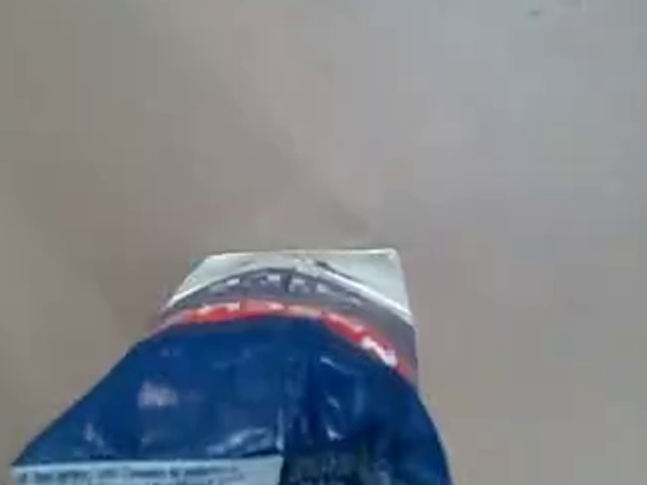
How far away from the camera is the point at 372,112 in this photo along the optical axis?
0.29m

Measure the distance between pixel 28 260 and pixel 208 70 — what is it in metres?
0.10

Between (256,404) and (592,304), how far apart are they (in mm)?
223

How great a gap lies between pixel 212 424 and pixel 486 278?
209mm

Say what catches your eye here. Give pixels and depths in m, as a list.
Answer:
- carton [254,440]: 0.106 m

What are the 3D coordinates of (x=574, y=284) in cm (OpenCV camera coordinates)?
(9.5, 1.6, 30.2)

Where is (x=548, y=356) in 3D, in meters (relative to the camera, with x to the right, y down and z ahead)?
(0.086, 0.044, 0.304)

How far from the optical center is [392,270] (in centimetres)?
28.6

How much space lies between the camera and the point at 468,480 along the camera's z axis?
0.31m

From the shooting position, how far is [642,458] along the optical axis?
308 millimetres

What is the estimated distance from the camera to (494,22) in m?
0.29

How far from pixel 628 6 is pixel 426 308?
0.13 meters

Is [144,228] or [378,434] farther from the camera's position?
[144,228]

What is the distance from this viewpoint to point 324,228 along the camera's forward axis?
0.981 ft

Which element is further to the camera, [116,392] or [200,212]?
[200,212]

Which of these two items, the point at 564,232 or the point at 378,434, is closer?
the point at 378,434

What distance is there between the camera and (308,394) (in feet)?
0.36

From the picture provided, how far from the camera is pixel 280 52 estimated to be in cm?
29.3
